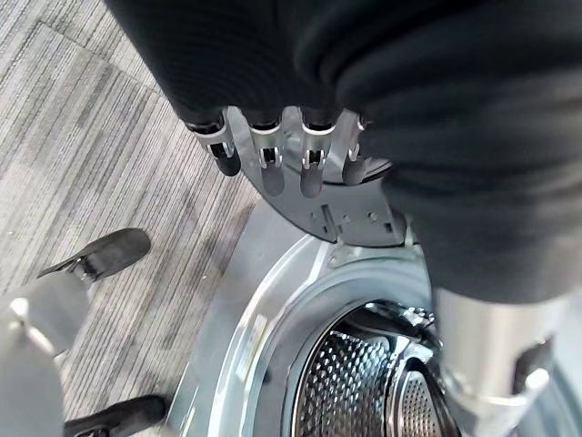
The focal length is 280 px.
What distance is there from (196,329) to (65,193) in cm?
37.1

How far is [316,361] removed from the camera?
0.484 m

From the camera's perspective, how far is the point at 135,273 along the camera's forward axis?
1.907ft

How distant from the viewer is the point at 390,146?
6.7 centimetres

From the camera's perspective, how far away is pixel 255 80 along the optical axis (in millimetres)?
76

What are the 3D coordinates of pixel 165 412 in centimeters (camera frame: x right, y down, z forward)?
(-27.5, 37.2, 60.0)

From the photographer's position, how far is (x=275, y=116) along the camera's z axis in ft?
0.403

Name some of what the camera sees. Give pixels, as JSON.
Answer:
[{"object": "steel drum", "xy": [363, 387]}]

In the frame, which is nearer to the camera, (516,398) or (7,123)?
(516,398)

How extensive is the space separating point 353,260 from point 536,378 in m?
0.313

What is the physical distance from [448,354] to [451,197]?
54mm

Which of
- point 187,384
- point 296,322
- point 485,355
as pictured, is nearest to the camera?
point 485,355

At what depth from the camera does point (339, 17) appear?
5.1 cm

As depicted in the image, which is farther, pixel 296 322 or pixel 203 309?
pixel 203 309

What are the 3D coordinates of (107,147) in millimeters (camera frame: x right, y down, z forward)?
(-372, -171, 563)

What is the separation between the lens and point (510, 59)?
43mm

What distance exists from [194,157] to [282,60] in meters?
0.605

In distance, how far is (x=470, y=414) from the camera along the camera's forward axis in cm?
8.9
